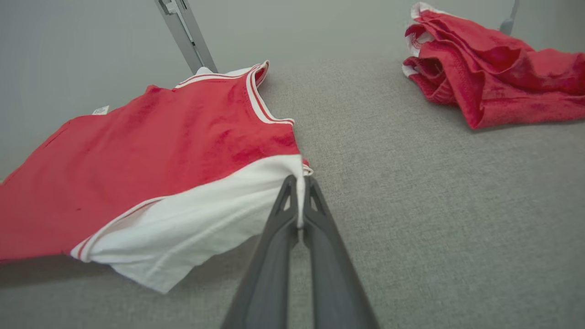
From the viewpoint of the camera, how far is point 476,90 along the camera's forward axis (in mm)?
182

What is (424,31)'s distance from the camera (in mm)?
238

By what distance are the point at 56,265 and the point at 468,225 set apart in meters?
0.321

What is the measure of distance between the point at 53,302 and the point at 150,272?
0.120 metres

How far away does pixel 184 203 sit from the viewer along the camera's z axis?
0.127 m

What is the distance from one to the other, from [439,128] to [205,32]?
667 millimetres

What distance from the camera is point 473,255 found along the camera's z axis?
0.124 meters

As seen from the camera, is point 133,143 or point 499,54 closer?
point 499,54

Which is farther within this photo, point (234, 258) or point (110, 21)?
point (110, 21)

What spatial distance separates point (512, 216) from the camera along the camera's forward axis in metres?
0.132

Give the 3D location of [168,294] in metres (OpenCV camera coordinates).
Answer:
(-0.082, 0.090, 0.150)

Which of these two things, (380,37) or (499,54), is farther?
(380,37)

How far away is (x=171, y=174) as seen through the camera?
0.716 feet

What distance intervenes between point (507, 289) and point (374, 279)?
0.220 ft

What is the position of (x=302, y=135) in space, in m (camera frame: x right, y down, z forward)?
(0.012, -0.027, 0.227)

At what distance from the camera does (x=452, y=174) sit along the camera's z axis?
0.161 meters

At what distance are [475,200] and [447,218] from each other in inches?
0.98

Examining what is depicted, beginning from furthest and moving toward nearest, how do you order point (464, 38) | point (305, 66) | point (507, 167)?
point (305, 66) > point (464, 38) > point (507, 167)

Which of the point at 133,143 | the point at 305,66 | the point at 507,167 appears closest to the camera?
the point at 507,167

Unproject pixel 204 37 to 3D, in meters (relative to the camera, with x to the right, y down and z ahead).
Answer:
(-0.247, -0.358, 0.640)

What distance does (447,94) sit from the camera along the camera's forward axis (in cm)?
20.2

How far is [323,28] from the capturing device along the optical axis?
649 millimetres

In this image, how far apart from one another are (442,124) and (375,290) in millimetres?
155
